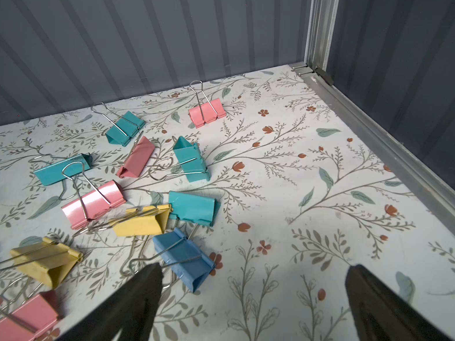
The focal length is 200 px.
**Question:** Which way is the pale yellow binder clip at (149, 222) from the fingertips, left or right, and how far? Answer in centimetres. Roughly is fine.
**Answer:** Roughly 10 cm to the left.

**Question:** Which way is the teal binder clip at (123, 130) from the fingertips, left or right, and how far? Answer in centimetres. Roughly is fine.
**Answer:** Roughly 19 cm to the left.

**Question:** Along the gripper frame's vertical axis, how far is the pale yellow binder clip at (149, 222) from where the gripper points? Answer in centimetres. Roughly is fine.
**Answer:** For the arm to point straight at the pale yellow binder clip at (149, 222), its up/down shift in the gripper's frame is 4 cm down.

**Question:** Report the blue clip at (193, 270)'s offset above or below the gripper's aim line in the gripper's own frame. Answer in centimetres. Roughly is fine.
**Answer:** The gripper's vertical error to the blue clip at (193, 270), expressed in its own frame, is 5 cm down.

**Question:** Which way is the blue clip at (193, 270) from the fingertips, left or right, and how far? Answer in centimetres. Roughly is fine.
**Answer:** Roughly 5 cm to the left.

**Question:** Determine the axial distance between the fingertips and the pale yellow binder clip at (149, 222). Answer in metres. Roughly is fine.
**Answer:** 0.07 m along the approach axis.

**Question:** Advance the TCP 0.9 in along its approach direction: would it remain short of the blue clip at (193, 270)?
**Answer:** Yes.

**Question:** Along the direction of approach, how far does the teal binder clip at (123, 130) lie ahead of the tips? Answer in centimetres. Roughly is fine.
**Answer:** The teal binder clip at (123, 130) is 21 cm ahead.

